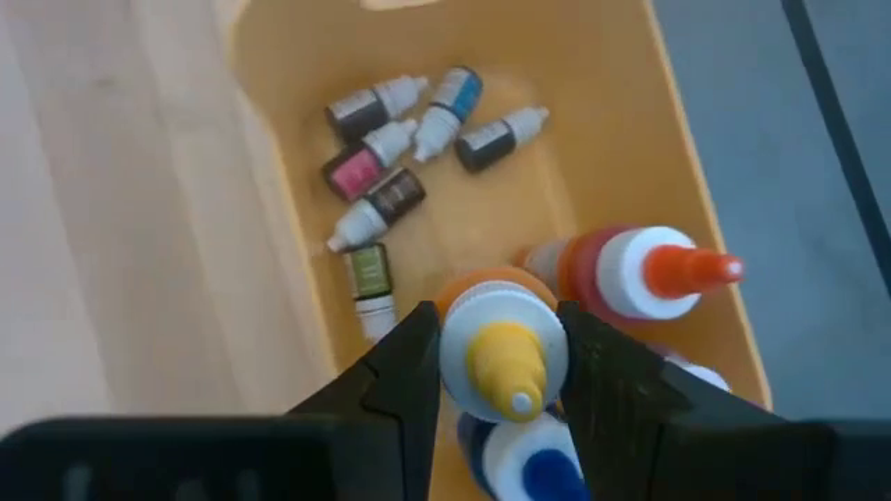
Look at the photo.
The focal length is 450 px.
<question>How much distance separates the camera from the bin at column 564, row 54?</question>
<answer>About 20.0 centimeters.</answer>
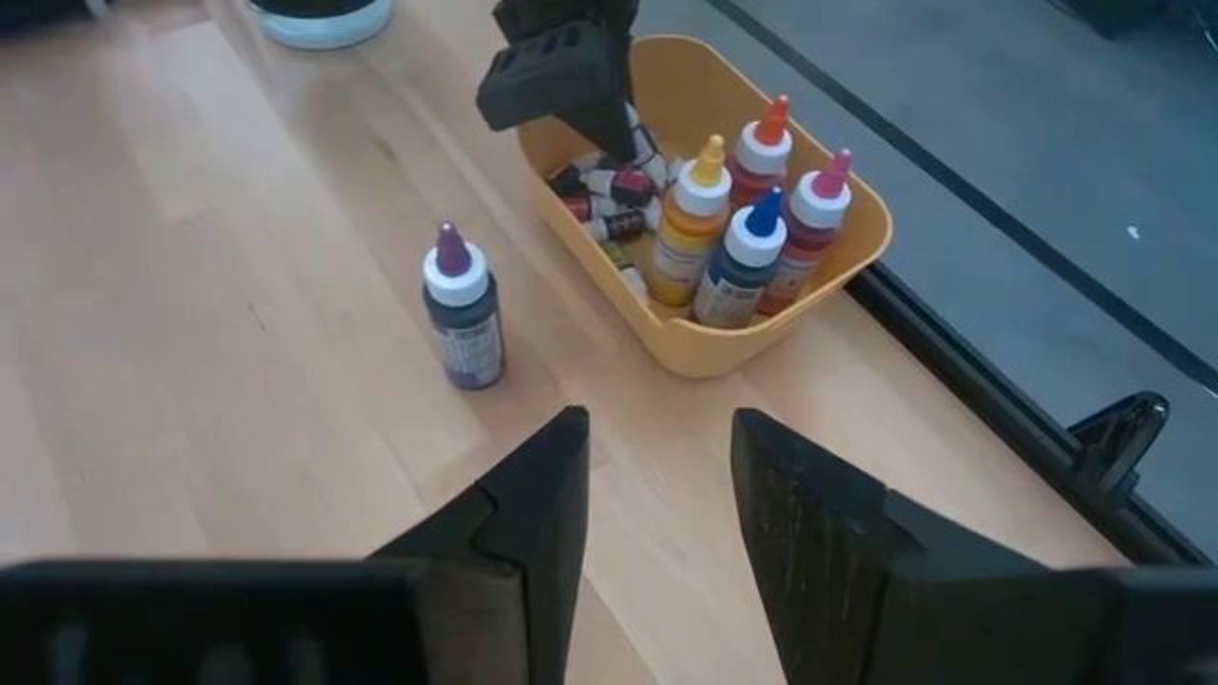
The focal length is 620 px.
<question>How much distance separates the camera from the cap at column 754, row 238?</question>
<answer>About 29.8 centimeters.</answer>
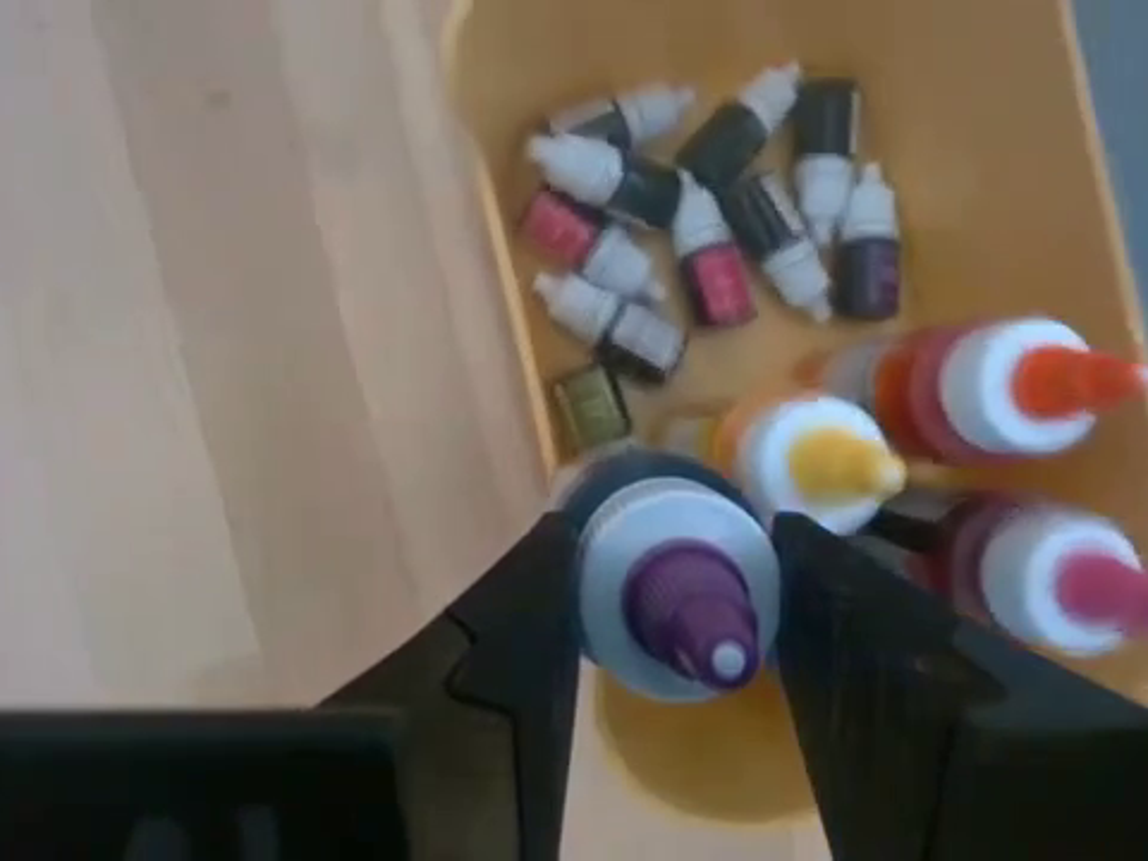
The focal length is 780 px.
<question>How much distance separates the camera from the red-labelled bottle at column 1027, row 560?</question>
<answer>About 16.0 centimeters.</answer>
